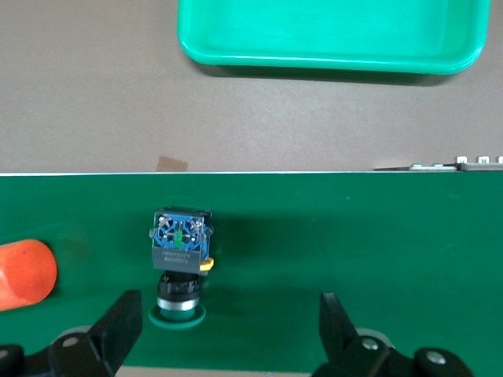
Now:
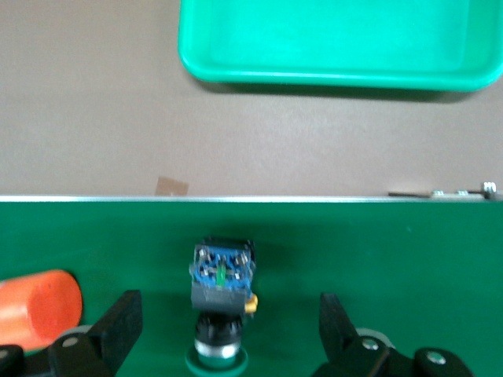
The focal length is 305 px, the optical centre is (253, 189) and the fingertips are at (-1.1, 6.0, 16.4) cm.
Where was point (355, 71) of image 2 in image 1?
[344, 55]
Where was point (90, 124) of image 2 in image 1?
[92, 106]
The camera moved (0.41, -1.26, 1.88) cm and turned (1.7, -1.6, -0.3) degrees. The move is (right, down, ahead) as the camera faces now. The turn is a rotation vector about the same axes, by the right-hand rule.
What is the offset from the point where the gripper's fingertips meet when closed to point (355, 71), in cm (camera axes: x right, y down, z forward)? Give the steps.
Same point in image 1: (344, 55)
Lens distortion: small
Corrected for the turn = (344, 55) rotated by (-1.7, 1.6, 0.3) degrees = (353, 65)
Parallax in y = 65 - 71 = -6 px, too small to triangulate
Depth ≈ 24.7 cm
Right of the camera = (x - centre x) * depth / focal length = (355 - 253) * 24.7 / 305 = 8.3 cm
Down from the camera = (y - centre y) * depth / focal length = (71 - 189) * 24.7 / 305 = -9.6 cm
From the fingertips = (right, down, depth) - fingertips = (8.3, -9.6, 24.7) - (-1.1, 6.0, 16.4) = (9.4, -15.6, 8.3) cm
Would closing now pinch that exact spot? no
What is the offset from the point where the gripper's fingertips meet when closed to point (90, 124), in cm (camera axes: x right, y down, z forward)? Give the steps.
Same point in image 1: (92, 106)
Lens distortion: small
Corrected for the turn = (92, 106) rotated by (-1.7, 1.6, 0.3) degrees = (104, 116)
Parallax in x = 104 - 90 = 14 px
Pixels from centre = 104 - 253 = -149 px
Depth = (focal length * move right - pixels from centre * move ahead) / parallax = (305 * 0.41 - (-149) * 1.88) / 14 = (125.05 - (-280.12)) / 14 = 405.17 / 14 = 28.9 cm
Right of the camera ≈ -15.6 cm
Down from the camera ≈ -6.3 cm
From the fingertips = (right, down, depth) - fingertips = (-15.6, -6.3, 28.9) - (-1.1, 6.0, 16.4) = (-14.5, -12.3, 12.5) cm
Would closing now pinch that exact spot? no
